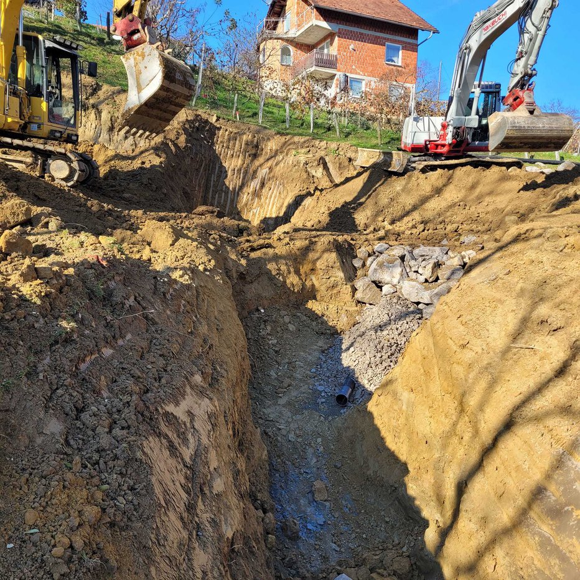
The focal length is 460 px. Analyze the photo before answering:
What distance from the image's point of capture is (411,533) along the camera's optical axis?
5.00 m

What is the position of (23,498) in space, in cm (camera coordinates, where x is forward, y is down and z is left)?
(256, 116, 148)

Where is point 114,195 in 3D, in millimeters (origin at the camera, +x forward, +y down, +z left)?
(11656, -2399, 4445)

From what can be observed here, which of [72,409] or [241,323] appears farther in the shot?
[241,323]

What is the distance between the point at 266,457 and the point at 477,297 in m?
3.25

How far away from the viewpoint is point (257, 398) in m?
7.04

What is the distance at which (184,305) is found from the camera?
5410mm

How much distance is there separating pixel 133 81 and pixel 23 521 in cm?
797

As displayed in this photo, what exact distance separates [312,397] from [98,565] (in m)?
5.12

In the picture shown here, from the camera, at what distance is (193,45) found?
2316cm

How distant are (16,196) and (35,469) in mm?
6149

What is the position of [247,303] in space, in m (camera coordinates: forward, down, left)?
(8.37, 0.24, 0.77)

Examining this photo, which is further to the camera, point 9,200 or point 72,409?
point 9,200

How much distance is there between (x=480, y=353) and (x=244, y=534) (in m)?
2.94

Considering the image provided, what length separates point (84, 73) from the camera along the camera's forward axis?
36.7 ft

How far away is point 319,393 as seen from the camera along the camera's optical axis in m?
7.46

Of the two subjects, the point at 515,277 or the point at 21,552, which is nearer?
the point at 21,552

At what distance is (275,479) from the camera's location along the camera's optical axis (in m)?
5.82

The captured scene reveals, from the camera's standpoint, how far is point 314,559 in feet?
16.3

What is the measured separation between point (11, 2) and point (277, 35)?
23880 millimetres

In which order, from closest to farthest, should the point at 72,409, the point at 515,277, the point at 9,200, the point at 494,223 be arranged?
the point at 72,409 → the point at 515,277 → the point at 9,200 → the point at 494,223

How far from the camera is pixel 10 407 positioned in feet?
9.85

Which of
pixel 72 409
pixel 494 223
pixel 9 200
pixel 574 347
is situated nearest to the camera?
pixel 72 409
